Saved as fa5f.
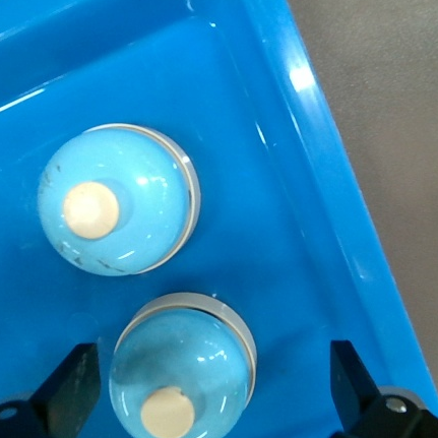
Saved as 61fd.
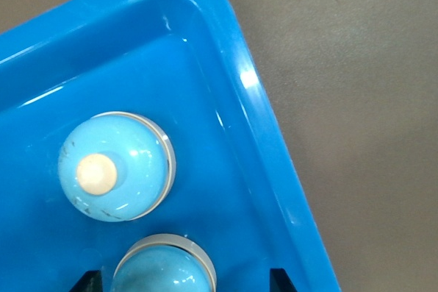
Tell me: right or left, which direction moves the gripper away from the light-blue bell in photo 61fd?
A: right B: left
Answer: A
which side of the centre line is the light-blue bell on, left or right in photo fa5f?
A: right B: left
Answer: B
